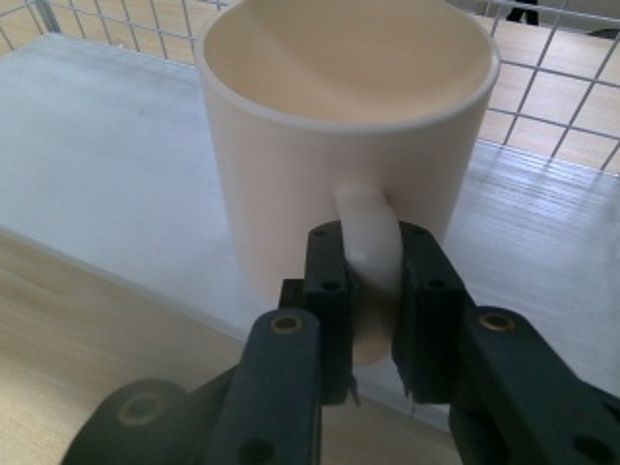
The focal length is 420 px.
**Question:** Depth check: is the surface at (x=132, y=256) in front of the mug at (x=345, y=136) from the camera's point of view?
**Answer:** no

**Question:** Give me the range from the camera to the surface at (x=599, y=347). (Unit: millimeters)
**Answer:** Around 152 mm.

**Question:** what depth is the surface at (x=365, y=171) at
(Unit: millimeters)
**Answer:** I'd say 92 mm.

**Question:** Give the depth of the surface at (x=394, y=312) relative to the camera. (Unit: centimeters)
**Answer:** 8.6 cm from the camera.

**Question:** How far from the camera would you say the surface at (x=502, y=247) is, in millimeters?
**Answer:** The surface at (x=502, y=247) sits about 183 mm away.

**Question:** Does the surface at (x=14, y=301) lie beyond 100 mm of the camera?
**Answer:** yes

